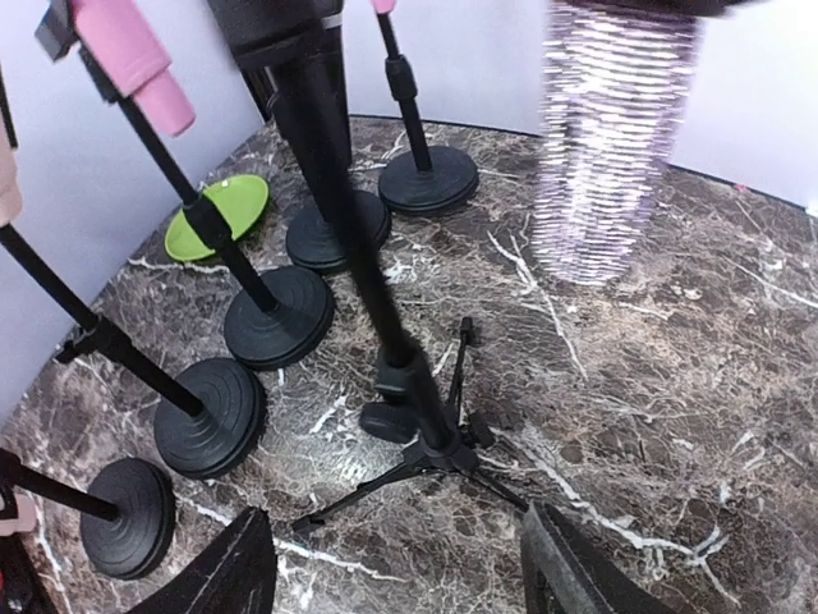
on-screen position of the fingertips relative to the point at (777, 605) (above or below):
above
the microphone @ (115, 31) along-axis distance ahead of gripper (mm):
136
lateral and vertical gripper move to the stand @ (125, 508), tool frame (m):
left 0.226, then down 0.188
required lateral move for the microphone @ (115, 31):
left
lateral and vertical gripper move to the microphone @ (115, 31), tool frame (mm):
left 140, then up 143
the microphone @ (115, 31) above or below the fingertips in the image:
above
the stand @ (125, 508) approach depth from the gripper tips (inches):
5.0
